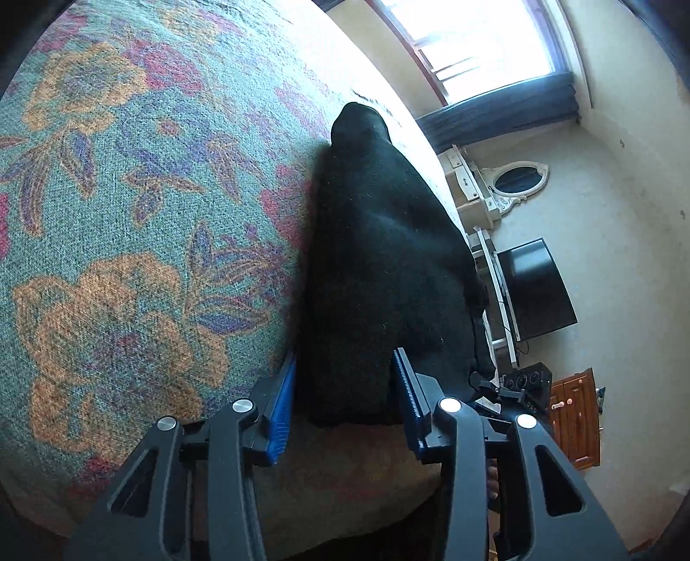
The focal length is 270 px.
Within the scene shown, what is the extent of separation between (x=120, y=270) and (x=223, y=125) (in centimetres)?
9.9

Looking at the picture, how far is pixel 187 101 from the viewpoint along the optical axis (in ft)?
0.310

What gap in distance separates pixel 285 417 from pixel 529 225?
2985 millimetres

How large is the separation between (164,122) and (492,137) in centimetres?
380.8

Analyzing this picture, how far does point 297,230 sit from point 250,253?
40mm

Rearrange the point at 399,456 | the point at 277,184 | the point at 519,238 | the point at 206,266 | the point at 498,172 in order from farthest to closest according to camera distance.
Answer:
the point at 498,172 > the point at 519,238 > the point at 399,456 > the point at 277,184 > the point at 206,266

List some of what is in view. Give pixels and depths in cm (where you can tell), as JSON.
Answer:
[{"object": "window", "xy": [479, 39]}, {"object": "wooden cabinet", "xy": [578, 418]}, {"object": "floral bedspread", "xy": [129, 215]}, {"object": "oval mirror", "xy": [517, 181]}, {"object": "black monitor", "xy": [535, 289], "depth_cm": 173.2}]

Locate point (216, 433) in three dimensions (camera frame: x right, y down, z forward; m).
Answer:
(-0.037, 0.042, 0.062)

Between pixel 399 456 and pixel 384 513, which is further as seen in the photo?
pixel 399 456

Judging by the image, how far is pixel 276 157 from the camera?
0.491 feet

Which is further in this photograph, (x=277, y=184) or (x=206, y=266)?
(x=277, y=184)

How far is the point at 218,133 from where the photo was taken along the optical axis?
11.1 cm

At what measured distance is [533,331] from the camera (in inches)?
62.57

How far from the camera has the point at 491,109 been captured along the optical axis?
7.513 feet

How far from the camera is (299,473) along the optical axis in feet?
0.373

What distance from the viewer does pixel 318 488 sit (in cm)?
11.8

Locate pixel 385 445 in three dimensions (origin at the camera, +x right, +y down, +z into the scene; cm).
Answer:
(3.1, 12.2, 17.8)

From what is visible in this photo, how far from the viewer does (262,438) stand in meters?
0.067
